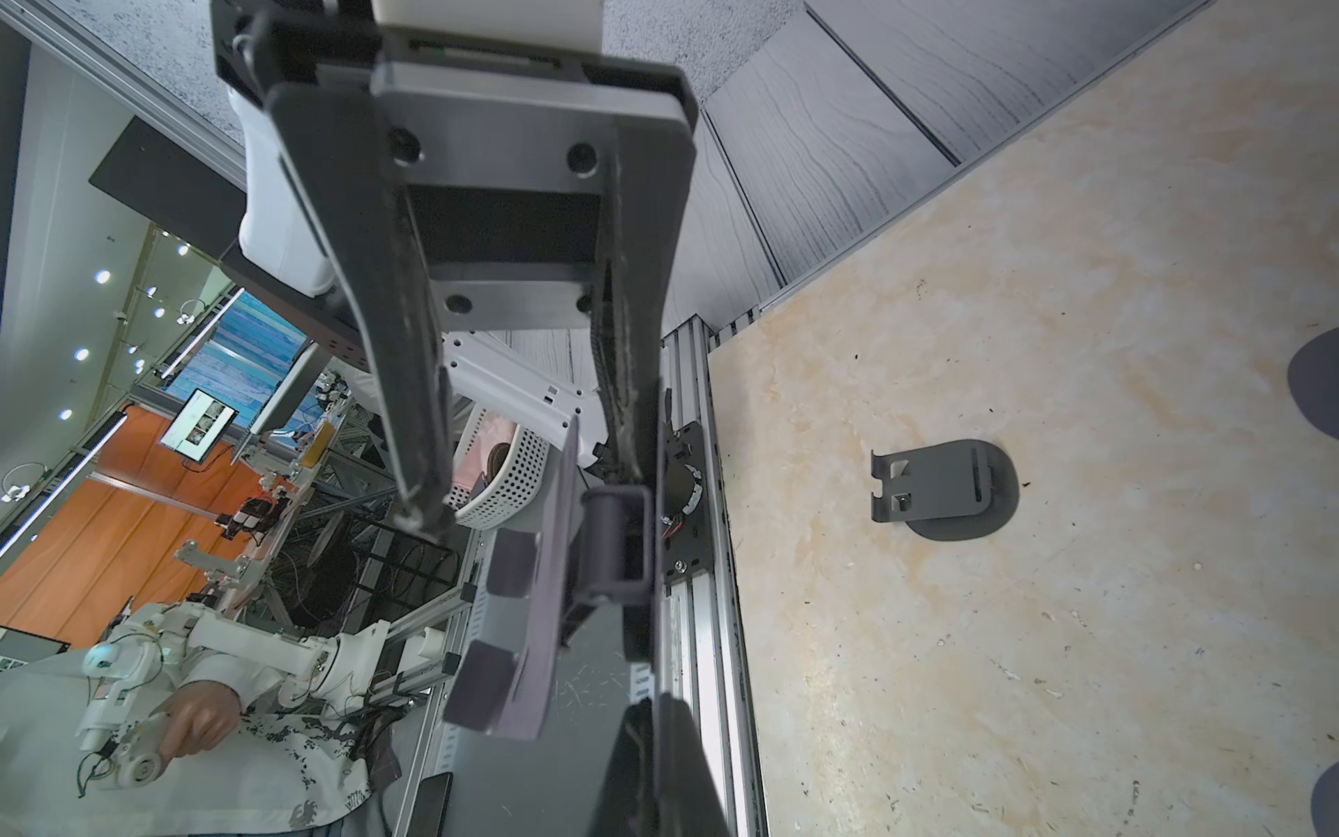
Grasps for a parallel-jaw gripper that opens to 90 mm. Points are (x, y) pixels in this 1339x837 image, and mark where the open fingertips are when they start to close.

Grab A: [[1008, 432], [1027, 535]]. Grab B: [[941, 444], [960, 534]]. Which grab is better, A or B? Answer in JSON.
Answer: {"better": "B", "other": "misses"}

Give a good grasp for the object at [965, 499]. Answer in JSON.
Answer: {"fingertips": [[934, 438], [962, 541]]}

